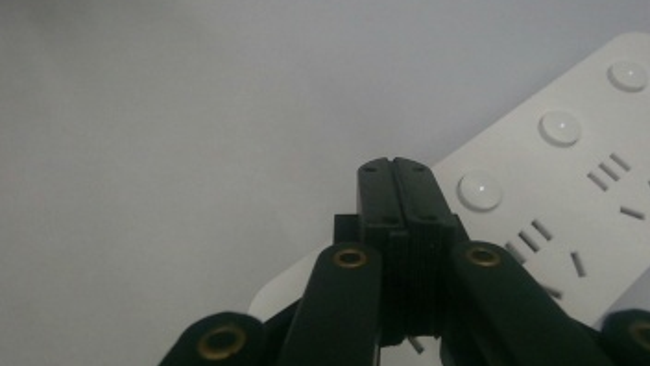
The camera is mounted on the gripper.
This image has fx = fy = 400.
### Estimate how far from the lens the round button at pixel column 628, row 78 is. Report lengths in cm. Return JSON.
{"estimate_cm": 15.6}

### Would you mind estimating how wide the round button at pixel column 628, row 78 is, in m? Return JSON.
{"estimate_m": 0.015}

